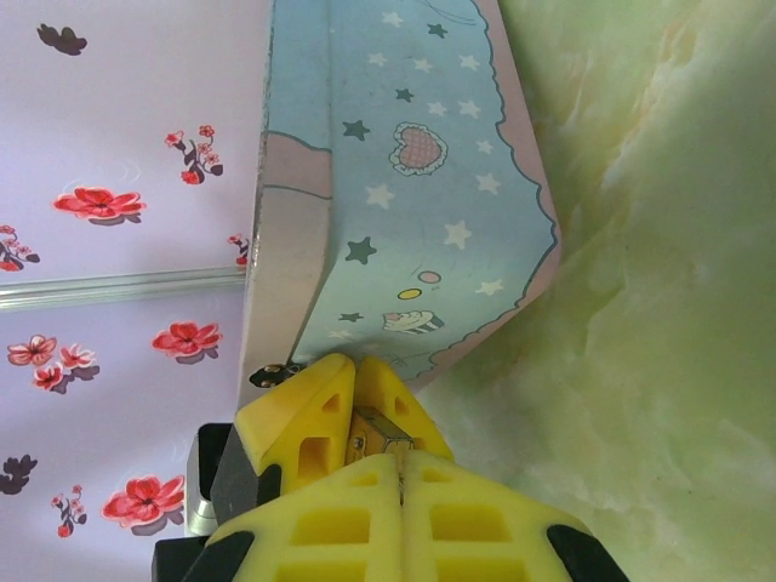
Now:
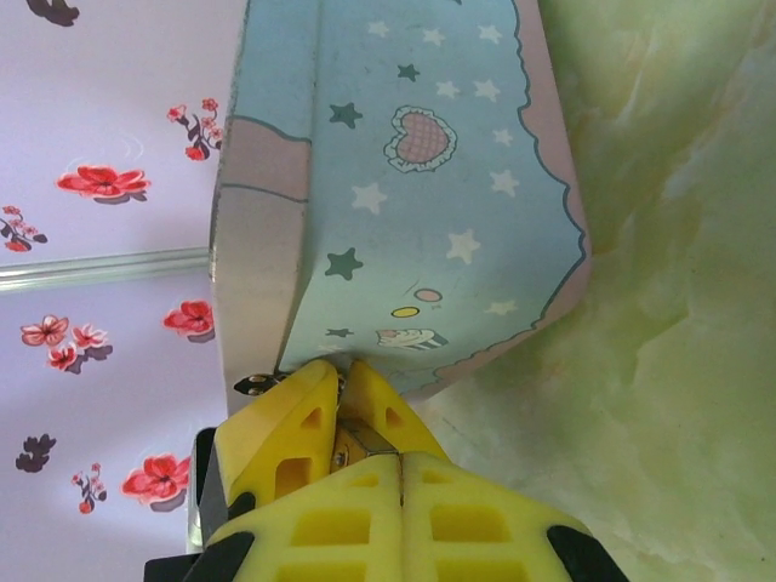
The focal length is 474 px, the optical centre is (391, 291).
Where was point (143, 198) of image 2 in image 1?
[138, 220]
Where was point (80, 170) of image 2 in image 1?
[77, 191]
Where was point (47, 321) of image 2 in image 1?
[35, 341]
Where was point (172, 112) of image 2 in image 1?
[170, 137]
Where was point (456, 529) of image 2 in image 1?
on the gripper
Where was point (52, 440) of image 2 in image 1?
[33, 461]
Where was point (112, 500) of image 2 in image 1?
[92, 523]
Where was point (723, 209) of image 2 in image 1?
[646, 193]
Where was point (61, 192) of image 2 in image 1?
[57, 212]
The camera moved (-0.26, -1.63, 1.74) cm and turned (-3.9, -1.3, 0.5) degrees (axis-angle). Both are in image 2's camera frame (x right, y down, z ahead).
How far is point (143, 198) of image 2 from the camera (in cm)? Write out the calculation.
Match in image 1: (138, 220)
Lens distortion: small
Without the rotation = (138, 220) rotated by (3.9, 1.3, -0.5) degrees = (148, 190)
Shift in y = 190 − 198 = -8 px, too small to triangulate
Depth ≈ 74.1 cm
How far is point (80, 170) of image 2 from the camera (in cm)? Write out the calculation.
Match in image 1: (77, 191)
Lens distortion: small
Without the rotation = (77, 191) rotated by (3.9, 1.3, -0.5) degrees = (86, 161)
Shift in y = 161 − 170 = -9 px, too small to triangulate
Depth ≈ 66.0 cm
